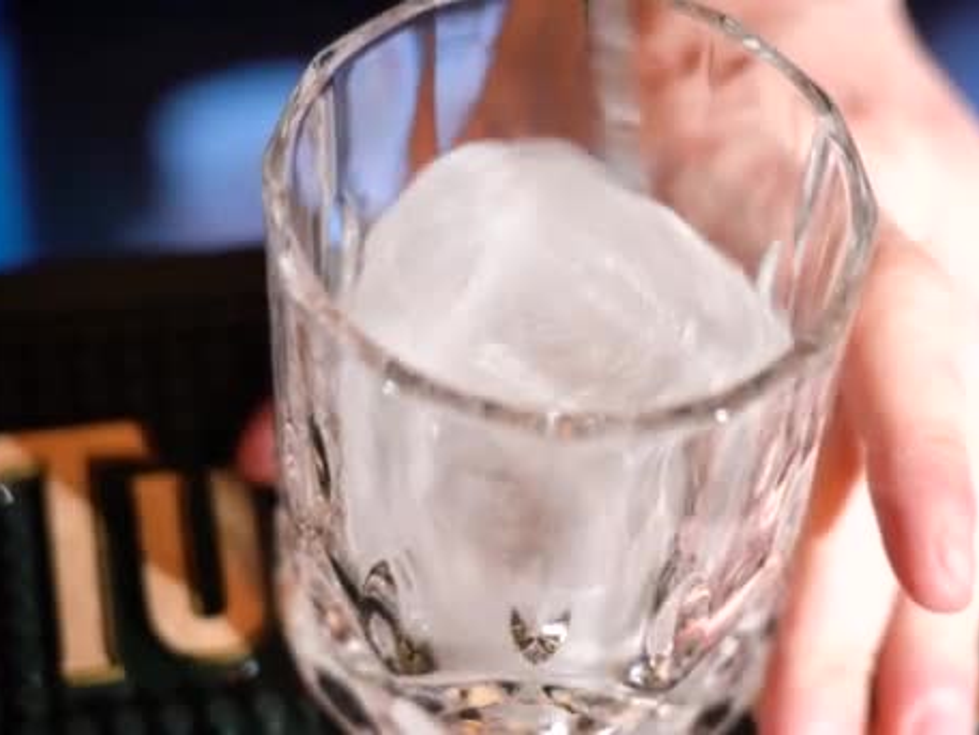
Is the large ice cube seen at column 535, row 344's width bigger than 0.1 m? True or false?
false
